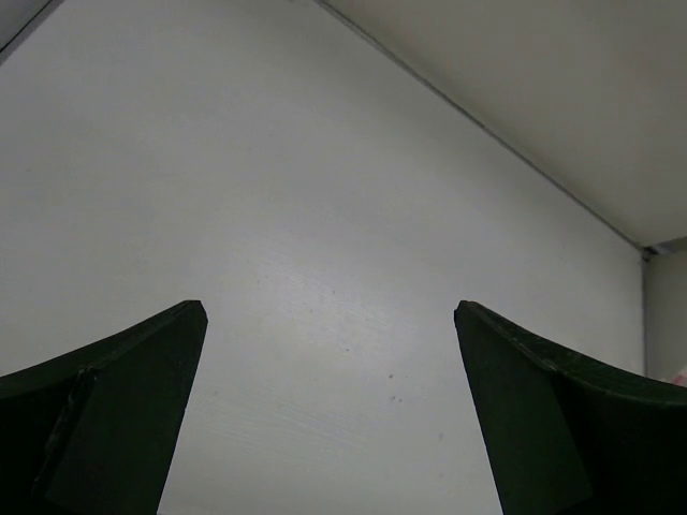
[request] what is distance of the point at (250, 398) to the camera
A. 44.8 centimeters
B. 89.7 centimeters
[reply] A. 44.8 centimeters
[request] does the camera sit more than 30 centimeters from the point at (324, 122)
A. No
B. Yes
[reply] B. Yes
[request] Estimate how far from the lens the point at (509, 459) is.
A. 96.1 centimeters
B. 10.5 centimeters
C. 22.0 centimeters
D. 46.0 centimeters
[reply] B. 10.5 centimeters
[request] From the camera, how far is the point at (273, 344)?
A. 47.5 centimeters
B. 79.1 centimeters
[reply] A. 47.5 centimeters
